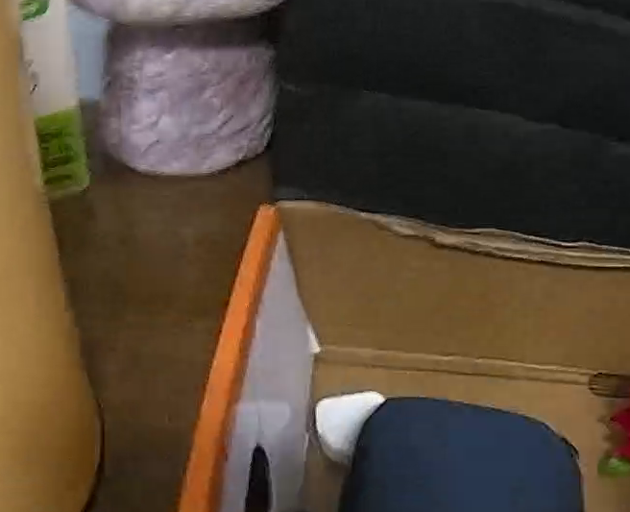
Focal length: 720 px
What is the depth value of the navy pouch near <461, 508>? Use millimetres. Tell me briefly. In this image, the depth of the navy pouch near <461, 508> is roughly 180 mm.
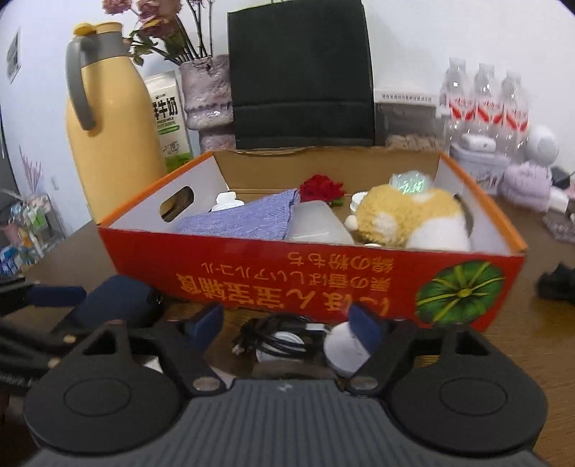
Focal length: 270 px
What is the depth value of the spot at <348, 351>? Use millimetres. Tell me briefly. In this image, the depth of the spot at <348, 351> is roughly 149 mm.
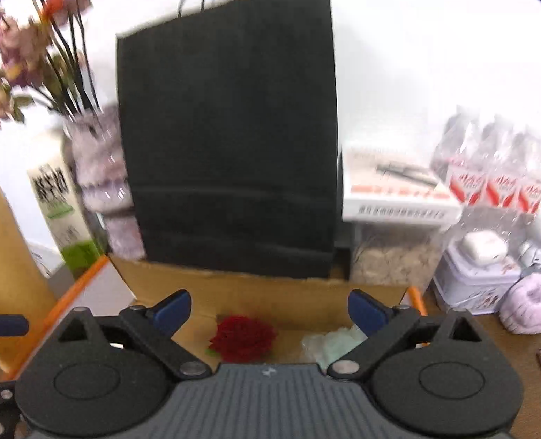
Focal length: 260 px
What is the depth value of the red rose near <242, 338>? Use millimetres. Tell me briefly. In this image, the depth of the red rose near <242, 338> is roughly 217 mm.
